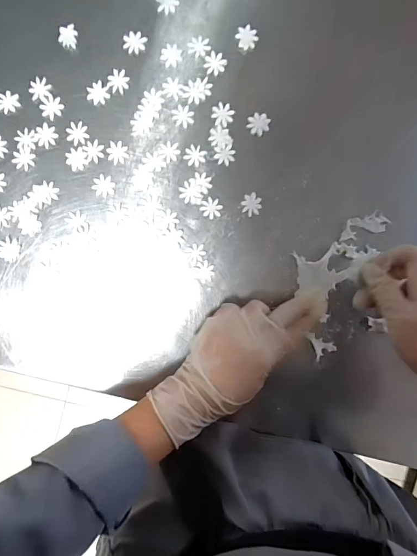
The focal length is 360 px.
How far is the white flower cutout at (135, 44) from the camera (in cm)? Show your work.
Edge pixels: (122, 40), (147, 40)
Physical span ≈ 2.4 cm
Apparent span = 147 - 122 = 25 px
Depth = focal length × physical span / apparent span = 360 × 2.4 / 25 = 34.6 cm
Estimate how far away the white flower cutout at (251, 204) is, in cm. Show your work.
Edge pixels: (251, 192), (251, 216)
Physical span ≈ 2.4 cm
Apparent span = 216 - 192 = 24 px
Depth = focal length × physical span / apparent span = 360 × 2.4 / 24 = 36.0 cm
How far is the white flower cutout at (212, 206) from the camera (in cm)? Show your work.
Edge pixels: (199, 208), (221, 213)
Physical span ≈ 2.2 cm
Apparent span = √((221 - 199)² + (213 - 208)²) = 23 px
Depth = focal length × physical span / apparent span = 360 × 2.2 / 23 = 34.4 cm
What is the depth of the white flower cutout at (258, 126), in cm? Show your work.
Edge pixels: (247, 121), (271, 121)
Physical span ≈ 2.3 cm
Apparent span = 271 - 247 = 24 px
Depth = focal length × physical span / apparent span = 360 × 2.3 / 24 = 34.5 cm
